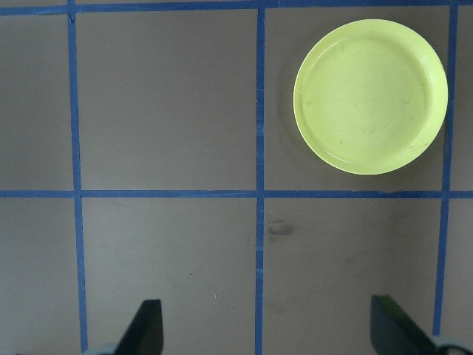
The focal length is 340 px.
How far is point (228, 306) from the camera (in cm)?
46.9
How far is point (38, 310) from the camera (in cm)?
48.1
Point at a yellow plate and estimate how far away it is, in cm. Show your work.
Position in the image: (372, 92)
Edges: (370, 19), (370, 174)
Span in the image = 174 - 19 = 155 px
True span ≈ 18.6 cm
Depth = focal length * true span / span in the image = 340 * 18.6 / 155 = 40.8 cm
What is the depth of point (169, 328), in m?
0.476
